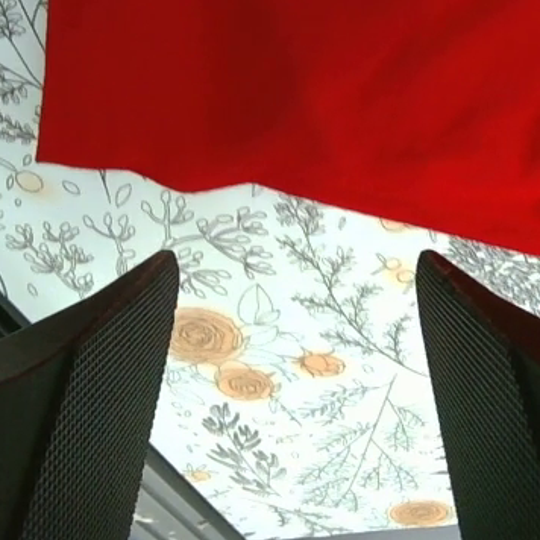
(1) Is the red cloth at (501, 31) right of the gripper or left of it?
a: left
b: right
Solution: b
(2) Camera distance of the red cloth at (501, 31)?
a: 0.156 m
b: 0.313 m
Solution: a
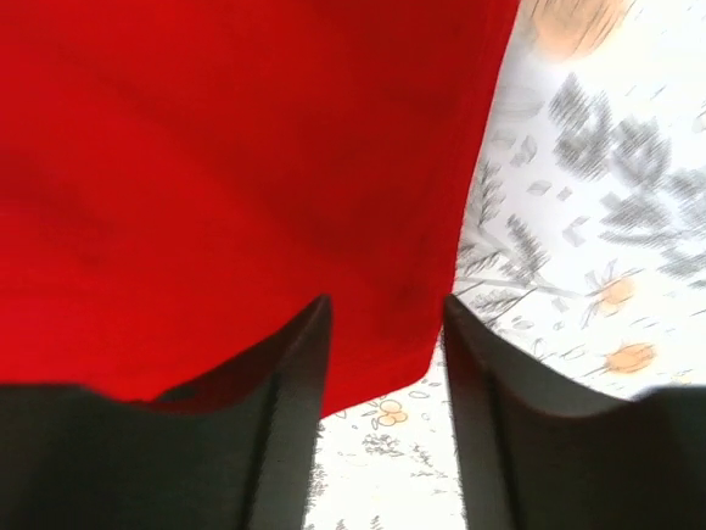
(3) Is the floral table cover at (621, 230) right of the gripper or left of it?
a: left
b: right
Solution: b
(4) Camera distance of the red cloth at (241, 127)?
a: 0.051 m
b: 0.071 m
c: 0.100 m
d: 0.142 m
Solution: d
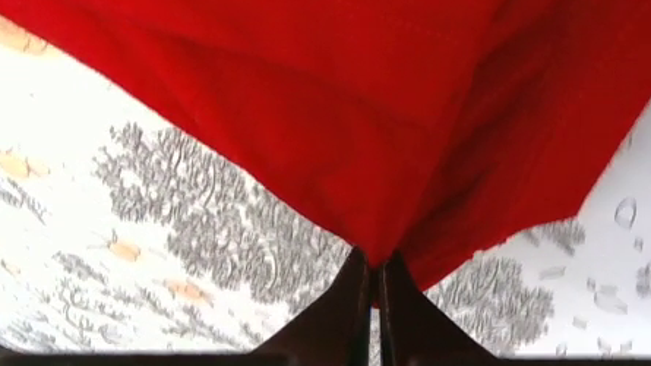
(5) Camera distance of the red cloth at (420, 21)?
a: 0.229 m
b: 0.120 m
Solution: b
